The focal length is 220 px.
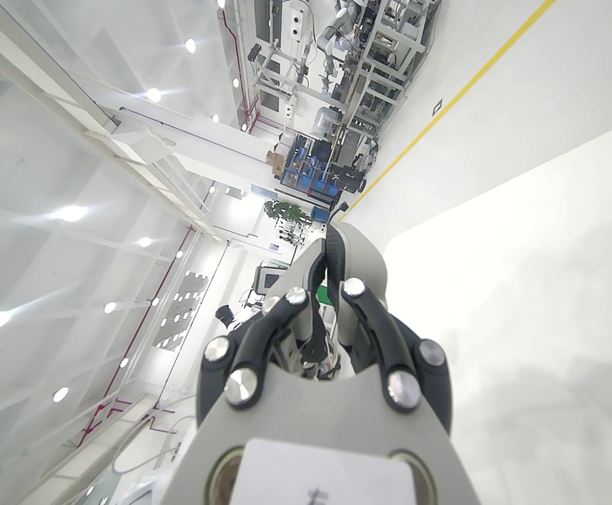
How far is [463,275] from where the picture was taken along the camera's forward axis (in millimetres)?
346

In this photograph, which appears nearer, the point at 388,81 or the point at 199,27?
the point at 388,81

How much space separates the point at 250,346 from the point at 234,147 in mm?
5244

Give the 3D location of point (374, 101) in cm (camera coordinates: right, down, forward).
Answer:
(92.8, -248.7, 392.0)

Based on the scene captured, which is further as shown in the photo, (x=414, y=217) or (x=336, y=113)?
(x=336, y=113)

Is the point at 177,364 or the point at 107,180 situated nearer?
the point at 107,180

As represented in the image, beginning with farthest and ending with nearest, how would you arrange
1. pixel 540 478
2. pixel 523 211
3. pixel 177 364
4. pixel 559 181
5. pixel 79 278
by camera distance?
pixel 177 364 → pixel 79 278 → pixel 523 211 → pixel 559 181 → pixel 540 478

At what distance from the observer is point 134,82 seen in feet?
11.919

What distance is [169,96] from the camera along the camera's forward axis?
167.33 inches

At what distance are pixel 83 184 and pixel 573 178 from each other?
5.482m

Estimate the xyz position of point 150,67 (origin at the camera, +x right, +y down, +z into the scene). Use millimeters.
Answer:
(-3018, -2942, 3706)

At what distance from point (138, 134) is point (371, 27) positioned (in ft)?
12.735

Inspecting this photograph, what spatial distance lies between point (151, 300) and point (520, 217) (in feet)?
25.008

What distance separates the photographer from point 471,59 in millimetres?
1838

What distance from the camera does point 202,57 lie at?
180.47 inches

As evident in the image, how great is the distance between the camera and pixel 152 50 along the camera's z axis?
3.638 meters

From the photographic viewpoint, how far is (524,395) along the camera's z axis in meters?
0.221

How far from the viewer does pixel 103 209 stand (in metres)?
3.962

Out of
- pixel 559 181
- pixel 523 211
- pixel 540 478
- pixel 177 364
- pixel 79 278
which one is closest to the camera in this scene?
pixel 540 478

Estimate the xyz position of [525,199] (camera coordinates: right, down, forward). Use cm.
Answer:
(27.6, -5.0, 29.2)

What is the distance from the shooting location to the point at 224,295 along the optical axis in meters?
6.508

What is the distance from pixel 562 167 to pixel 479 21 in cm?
269.2

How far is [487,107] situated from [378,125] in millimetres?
2875
